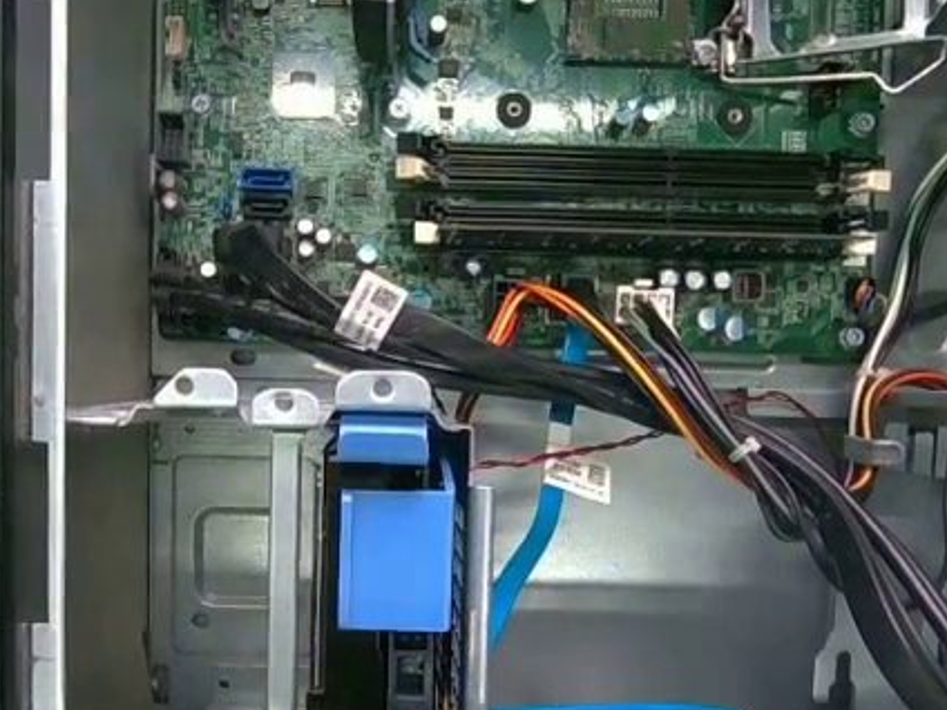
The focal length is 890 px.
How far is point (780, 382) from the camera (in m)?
0.314
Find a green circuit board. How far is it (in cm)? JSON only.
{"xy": [273, 88], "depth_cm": 29.9}
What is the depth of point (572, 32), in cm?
29.8
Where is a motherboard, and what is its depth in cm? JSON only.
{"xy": [452, 81], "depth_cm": 30.0}
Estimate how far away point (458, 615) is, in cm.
17.8
